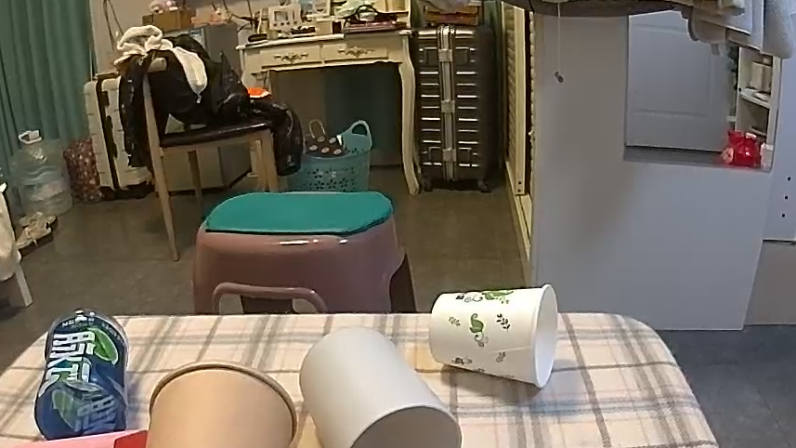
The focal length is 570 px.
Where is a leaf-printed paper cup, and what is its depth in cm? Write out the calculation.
Position in the image: (502, 332)
Edges: (493, 290), (493, 375)
Size in the image = 375 - 290 = 85 px
Actual size ≈ 5.9 cm
Depth = focal length × actual size / size in the image = 570 × 5.9 / 85 = 39.6 cm
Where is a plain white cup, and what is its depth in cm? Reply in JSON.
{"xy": [393, 441], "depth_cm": 32.0}
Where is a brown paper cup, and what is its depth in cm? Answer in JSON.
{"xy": [223, 425], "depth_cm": 27.7}
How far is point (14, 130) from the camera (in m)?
3.145
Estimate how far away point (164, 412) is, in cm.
29.2
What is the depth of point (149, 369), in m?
0.456
